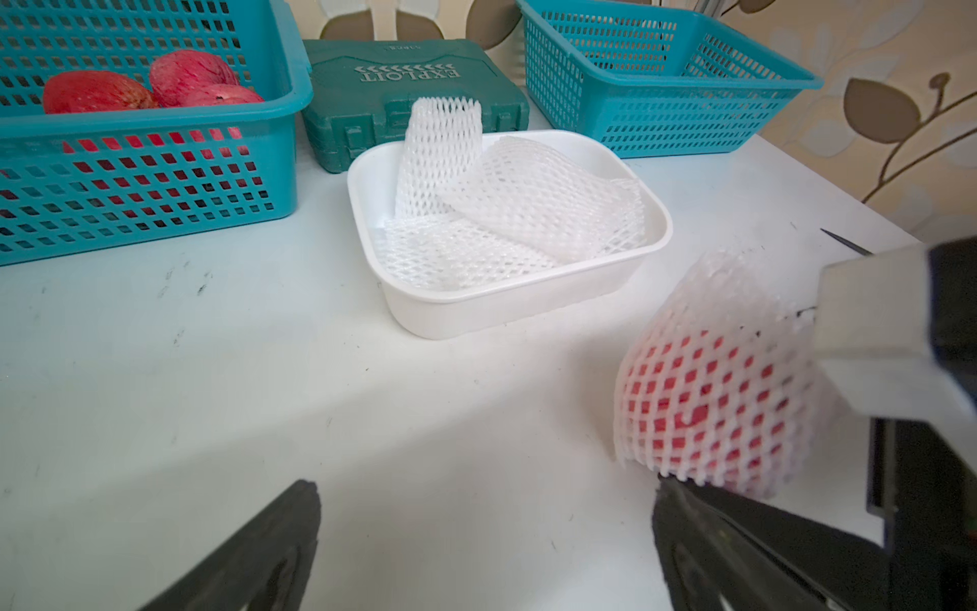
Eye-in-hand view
[INFO] fingertip-to-white rectangular plastic tub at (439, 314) lateral offset: Left 32 millimeters
[INFO] Vertical TCP aim correction toward the green tool case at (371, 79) (wrist cam): Up
[INFO] TCP to the white rectangular plastic tub along tool axis: 139 millimeters
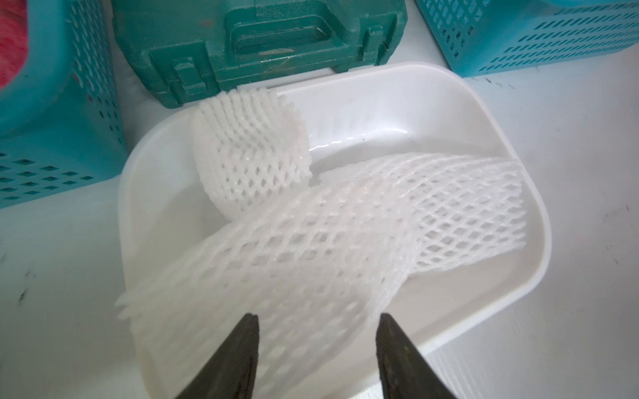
[INFO] fingertip-to-white plastic tub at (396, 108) lateral offset: Right 69 millimeters
[INFO] Vertical TCP aim correction toward the white plastic tub (wrist cam): Up
[INFO] TCP to the white plastic tub along tool axis: 149 millimeters
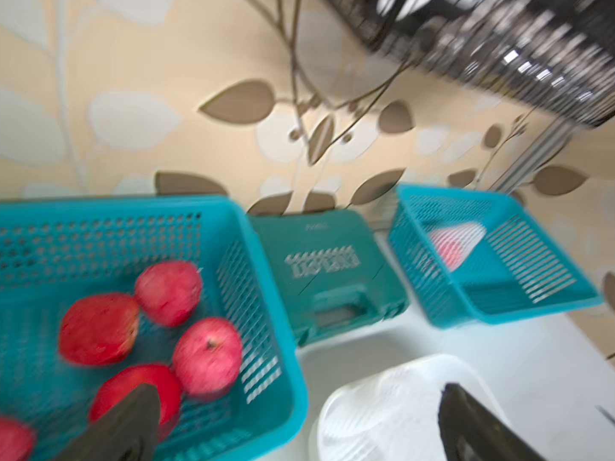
[INFO] fingertip-to-green tool case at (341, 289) lateral offset: Right 59 millimeters
[INFO] TCP to the round red-pink apple at (208, 348) along tool axis: 141 millimeters
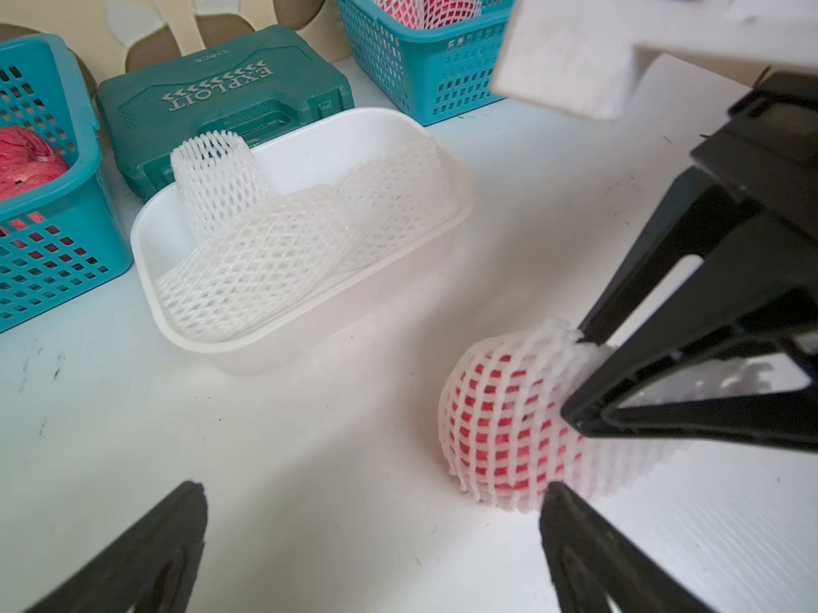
[INFO] fingertip-to-green case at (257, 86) lateral offset: Left 124 millimeters
[INFO] TCP to the green case along tool axis: 364 millimeters
